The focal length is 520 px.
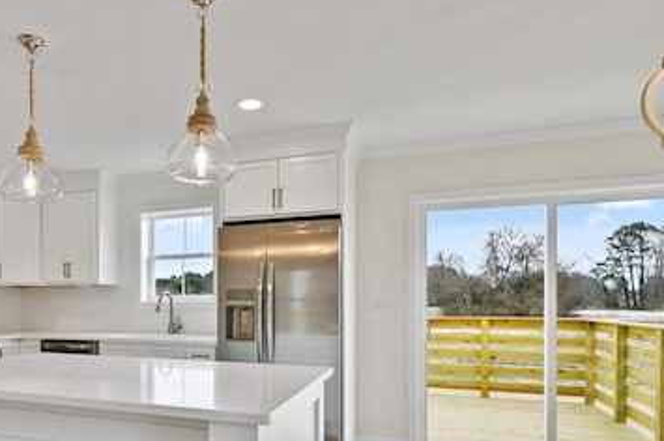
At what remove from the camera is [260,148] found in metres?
3.84

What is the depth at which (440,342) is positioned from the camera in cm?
415

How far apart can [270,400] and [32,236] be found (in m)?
3.95

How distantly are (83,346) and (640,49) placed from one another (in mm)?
4031

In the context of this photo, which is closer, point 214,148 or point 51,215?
point 214,148

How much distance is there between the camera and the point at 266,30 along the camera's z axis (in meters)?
2.38

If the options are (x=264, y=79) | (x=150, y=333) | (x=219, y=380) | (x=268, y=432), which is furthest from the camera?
(x=150, y=333)

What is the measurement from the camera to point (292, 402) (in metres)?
1.63

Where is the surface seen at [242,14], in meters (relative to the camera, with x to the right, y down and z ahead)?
(-0.38, -0.83, 2.22)

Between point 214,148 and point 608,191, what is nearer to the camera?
point 214,148

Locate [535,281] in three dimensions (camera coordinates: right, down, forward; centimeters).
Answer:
(141, 46, 408)

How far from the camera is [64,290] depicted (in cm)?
481

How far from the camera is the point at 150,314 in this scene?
4577mm

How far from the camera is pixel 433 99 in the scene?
3361mm

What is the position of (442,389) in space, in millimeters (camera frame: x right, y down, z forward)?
(811, 1297, 4085)

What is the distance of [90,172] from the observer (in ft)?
14.8

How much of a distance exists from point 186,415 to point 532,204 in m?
3.31

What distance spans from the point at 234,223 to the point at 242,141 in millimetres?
594

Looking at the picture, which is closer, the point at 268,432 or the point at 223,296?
the point at 268,432

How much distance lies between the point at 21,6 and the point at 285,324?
7.89 ft

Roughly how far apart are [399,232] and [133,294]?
2.45 m

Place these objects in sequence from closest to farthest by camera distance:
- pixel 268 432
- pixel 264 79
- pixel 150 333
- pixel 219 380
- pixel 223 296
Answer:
pixel 268 432 < pixel 219 380 < pixel 264 79 < pixel 223 296 < pixel 150 333

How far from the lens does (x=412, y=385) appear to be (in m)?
4.02
